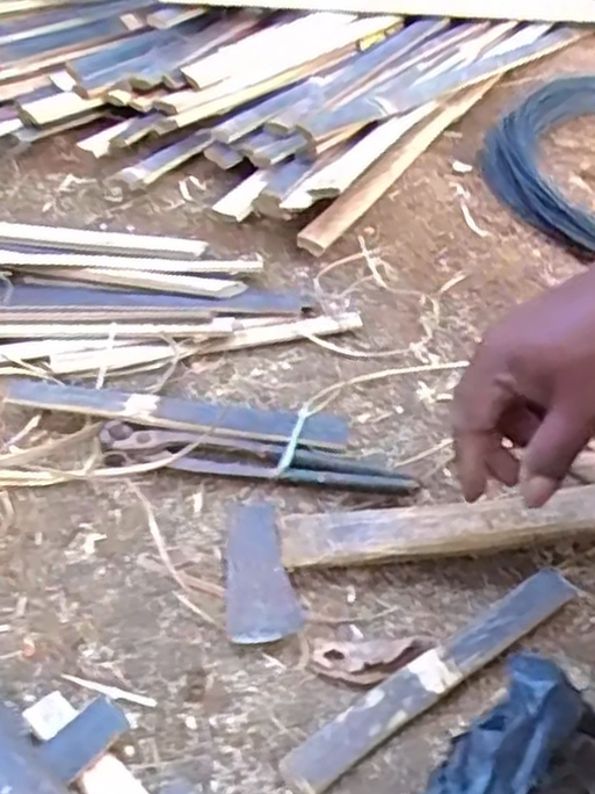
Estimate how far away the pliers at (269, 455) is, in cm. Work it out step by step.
Edge pixels: (99, 439), (418, 484)
Real size across the line of sight ≈ 21.9 cm
Size in the image = √((418 − 99)² + (484 − 439)²) = 322 px
Focal length ≈ 860 px
Distance = focal length × real size ÷ size in the image = 860 × 21.9 ÷ 322 = 58.5 cm
